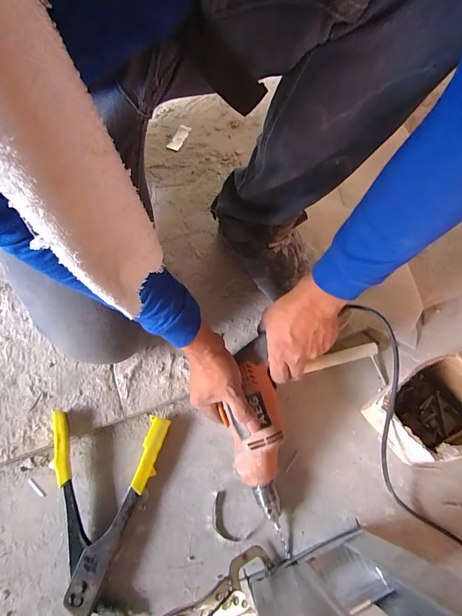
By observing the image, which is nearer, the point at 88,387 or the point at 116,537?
the point at 116,537

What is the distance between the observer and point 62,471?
451 mm

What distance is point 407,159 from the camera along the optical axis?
0.930ft

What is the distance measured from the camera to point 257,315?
22.84 inches

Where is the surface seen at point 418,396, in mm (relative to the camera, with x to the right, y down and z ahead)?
(293, 138, 533)

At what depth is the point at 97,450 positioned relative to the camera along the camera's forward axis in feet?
1.62

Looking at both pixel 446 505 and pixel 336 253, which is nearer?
pixel 336 253

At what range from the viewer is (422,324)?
58.2cm

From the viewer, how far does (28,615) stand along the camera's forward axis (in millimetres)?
407

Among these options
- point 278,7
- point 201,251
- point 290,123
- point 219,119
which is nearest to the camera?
point 278,7

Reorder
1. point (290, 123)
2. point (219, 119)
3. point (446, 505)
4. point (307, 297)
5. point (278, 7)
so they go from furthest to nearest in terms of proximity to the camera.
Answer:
1. point (219, 119)
2. point (446, 505)
3. point (307, 297)
4. point (290, 123)
5. point (278, 7)

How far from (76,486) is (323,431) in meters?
0.37

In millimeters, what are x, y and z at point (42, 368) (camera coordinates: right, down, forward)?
(-302, 97, 532)

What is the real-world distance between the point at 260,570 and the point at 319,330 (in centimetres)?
32.3

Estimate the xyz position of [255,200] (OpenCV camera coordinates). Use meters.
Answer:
(0.034, -0.150, 0.478)

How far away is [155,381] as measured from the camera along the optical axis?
52.9cm

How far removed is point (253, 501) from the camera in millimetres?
472

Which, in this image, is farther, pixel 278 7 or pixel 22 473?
pixel 22 473

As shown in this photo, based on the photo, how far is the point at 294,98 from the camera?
1.034 ft

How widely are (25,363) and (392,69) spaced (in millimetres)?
591

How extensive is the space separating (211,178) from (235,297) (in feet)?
0.93

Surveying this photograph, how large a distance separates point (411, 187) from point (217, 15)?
212 mm

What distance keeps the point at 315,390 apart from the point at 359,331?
138mm
